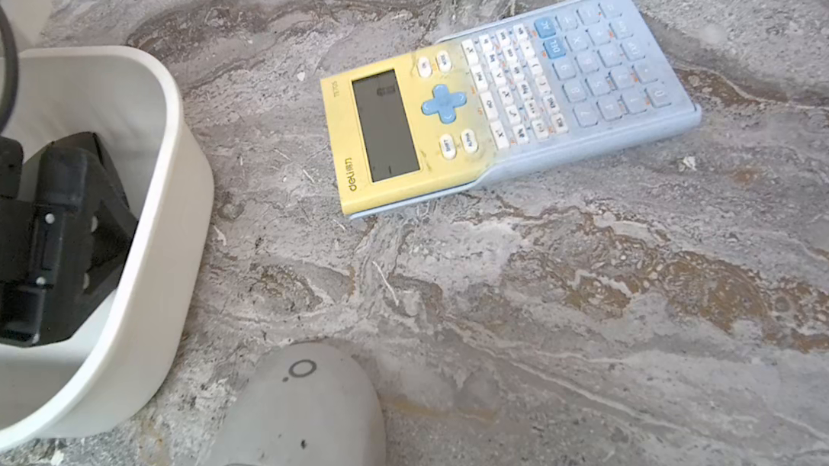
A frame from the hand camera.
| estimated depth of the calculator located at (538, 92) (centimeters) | 25 |
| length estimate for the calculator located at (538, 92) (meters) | 0.16 |
